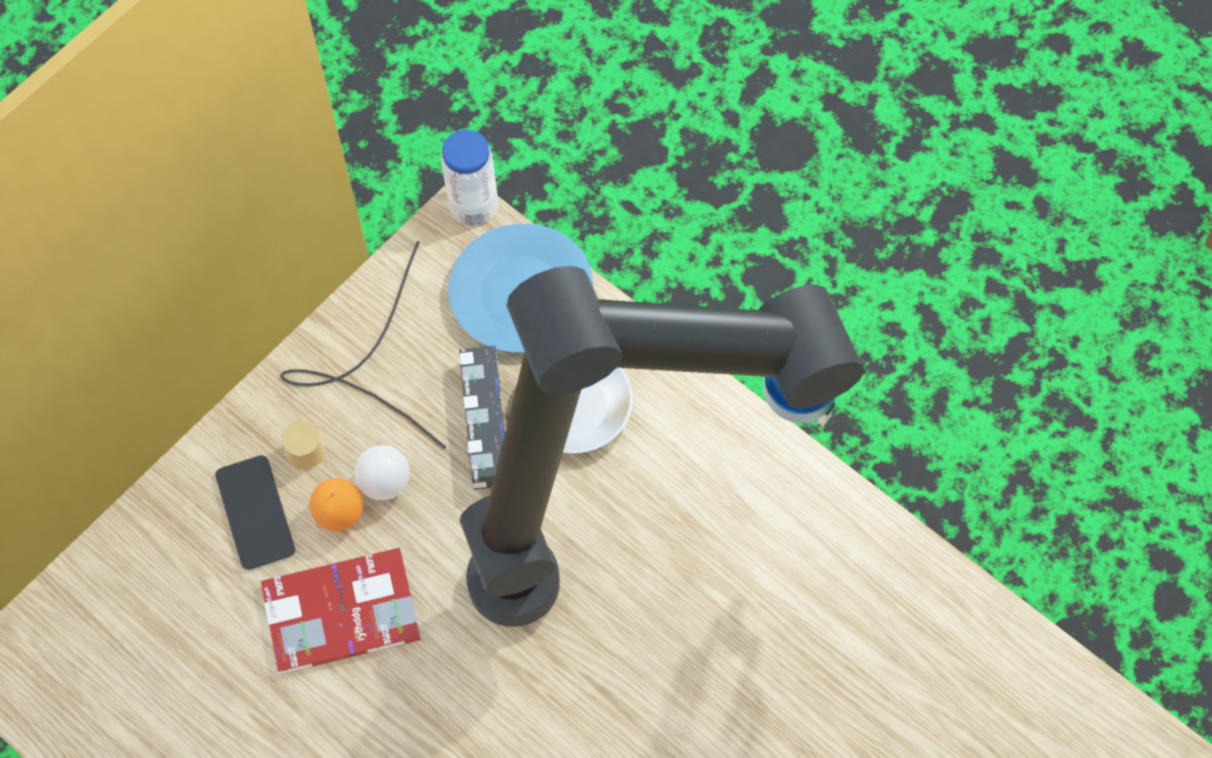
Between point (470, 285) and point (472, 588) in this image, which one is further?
point (470, 285)

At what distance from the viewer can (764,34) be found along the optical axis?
3.853 metres

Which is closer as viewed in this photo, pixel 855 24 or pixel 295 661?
pixel 295 661

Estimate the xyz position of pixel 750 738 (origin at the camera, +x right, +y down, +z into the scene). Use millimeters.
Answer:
(173, 431, 2611)

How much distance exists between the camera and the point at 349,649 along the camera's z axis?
104.59 inches

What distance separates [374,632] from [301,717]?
0.135 metres

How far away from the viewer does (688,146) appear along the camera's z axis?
3.756m

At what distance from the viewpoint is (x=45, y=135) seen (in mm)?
2669

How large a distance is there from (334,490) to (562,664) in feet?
1.167

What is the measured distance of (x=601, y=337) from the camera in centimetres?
210.1

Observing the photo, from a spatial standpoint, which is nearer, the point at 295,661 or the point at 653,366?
the point at 653,366

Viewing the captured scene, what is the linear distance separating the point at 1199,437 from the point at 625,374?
117.1cm

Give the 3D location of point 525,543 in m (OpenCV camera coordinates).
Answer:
(-0.093, 0.189, 2.506)

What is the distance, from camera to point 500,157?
375.4 centimetres

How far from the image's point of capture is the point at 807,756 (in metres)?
2.600

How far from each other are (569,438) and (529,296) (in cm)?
67.6

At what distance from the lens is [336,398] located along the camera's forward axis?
2.817 m
